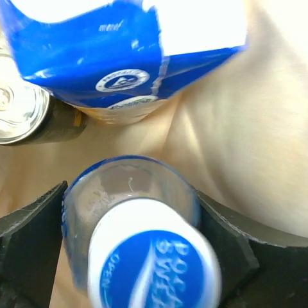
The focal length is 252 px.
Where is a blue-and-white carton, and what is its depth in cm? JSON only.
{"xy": [123, 52], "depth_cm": 6.3}
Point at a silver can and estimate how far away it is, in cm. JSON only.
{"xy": [2, 104], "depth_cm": 14.4}
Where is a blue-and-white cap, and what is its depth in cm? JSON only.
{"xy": [147, 257], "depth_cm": 6.8}
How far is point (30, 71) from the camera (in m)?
0.067
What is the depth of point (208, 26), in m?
0.062
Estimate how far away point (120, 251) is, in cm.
6.8
